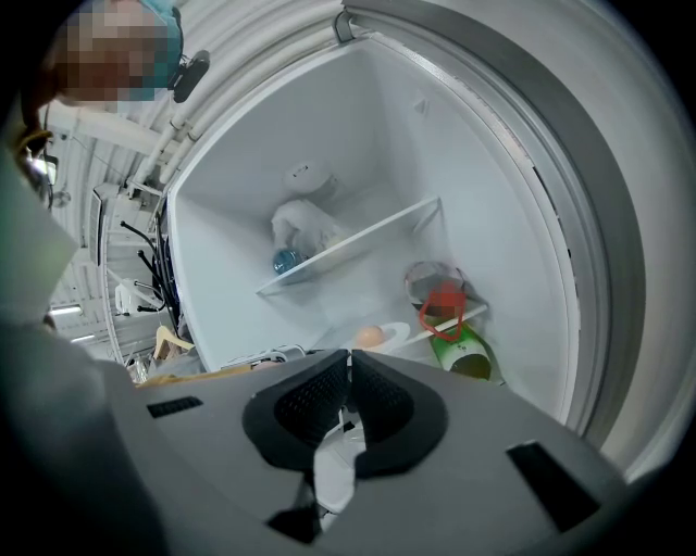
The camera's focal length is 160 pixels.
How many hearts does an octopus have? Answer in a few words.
It has three hearts.
From the camera's point of view, is the spot at pixel [330, 409] or the spot at pixel [335, 129] farther away?
the spot at pixel [335, 129]
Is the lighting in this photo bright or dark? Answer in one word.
Bright
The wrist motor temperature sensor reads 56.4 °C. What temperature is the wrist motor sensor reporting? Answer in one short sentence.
The wrist motor sensor reports 56.4 °C.
I'd like the distance from the camera to the spot at pixel [400, 384].
65 mm
Depth estimate for the fridge at [359, 142], please.
298 mm
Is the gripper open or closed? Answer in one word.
Closed
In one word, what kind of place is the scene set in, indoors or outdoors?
Indoors
